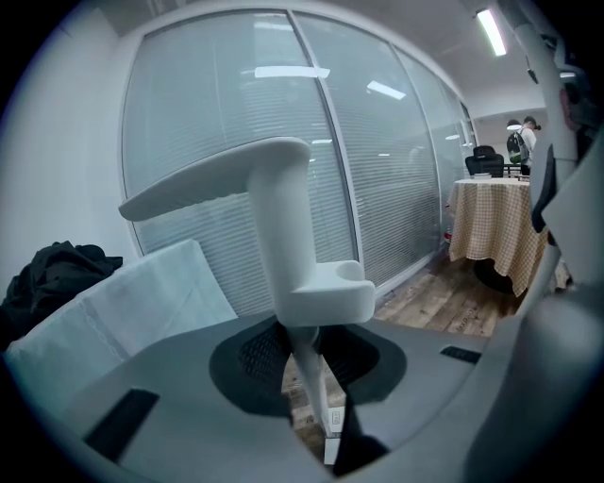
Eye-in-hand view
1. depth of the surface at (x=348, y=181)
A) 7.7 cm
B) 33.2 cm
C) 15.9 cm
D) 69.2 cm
D
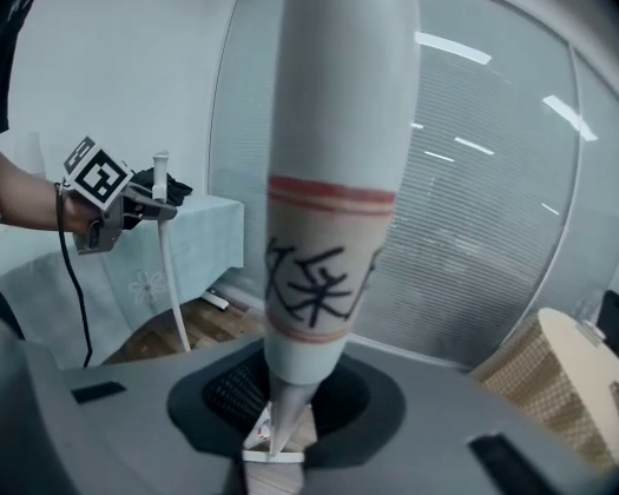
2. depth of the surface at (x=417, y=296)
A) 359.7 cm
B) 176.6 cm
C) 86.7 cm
C
